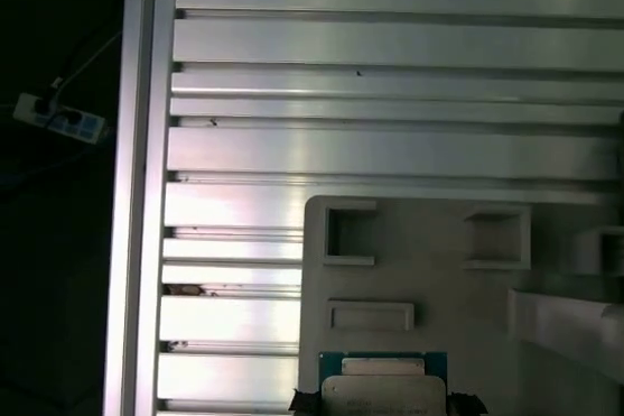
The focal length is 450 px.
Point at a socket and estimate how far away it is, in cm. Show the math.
Pixel: (87, 130)
Endpoints: (56, 133), (64, 106)
Apparent size = sqrt((64 - 56)**2 + (133 - 106)**2) = 28 px
Actual size ~ 7.1 cm
Distance = focal length * actual size / apparent size = 450 * 7.1 / 28 = 114.1 cm
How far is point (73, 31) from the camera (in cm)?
116.8
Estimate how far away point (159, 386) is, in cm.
30.4
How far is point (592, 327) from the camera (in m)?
0.192
